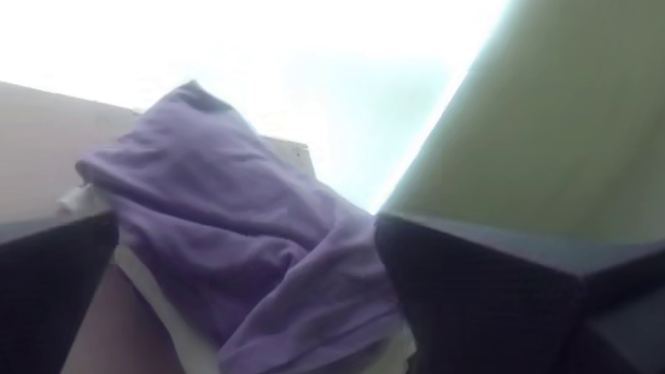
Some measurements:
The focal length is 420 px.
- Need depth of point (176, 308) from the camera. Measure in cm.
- roughly 28 centimeters
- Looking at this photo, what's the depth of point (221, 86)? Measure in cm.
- roughly 69 centimeters
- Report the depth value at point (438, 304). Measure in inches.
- roughly 3 inches
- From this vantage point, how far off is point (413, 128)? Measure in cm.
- roughly 88 centimeters
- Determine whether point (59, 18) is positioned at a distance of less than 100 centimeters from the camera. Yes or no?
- yes
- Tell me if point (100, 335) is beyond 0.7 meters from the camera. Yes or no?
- no
